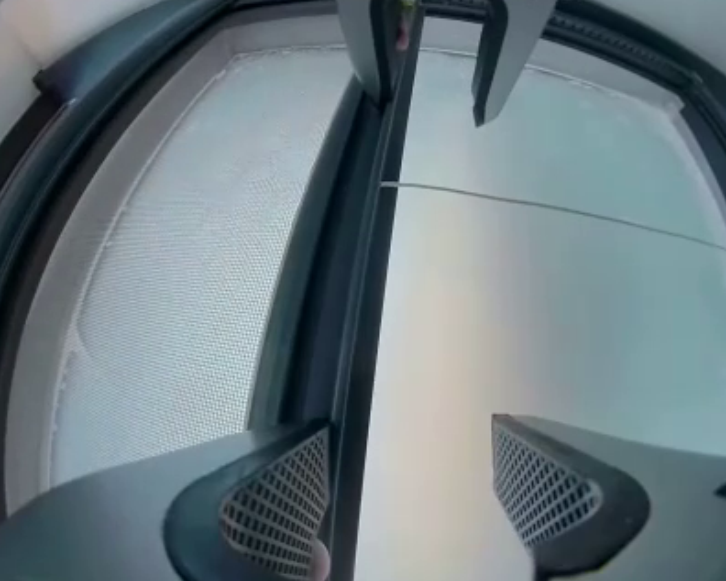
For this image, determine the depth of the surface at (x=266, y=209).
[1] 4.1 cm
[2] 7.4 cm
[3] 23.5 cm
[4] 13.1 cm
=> 3
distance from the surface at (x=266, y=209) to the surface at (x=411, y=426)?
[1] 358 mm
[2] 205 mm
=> 2
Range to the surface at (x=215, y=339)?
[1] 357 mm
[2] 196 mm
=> 2
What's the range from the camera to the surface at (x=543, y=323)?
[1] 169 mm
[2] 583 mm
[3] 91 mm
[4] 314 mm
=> 1
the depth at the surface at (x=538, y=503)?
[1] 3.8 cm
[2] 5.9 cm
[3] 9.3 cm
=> 2
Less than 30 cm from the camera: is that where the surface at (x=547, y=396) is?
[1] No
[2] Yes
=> 2
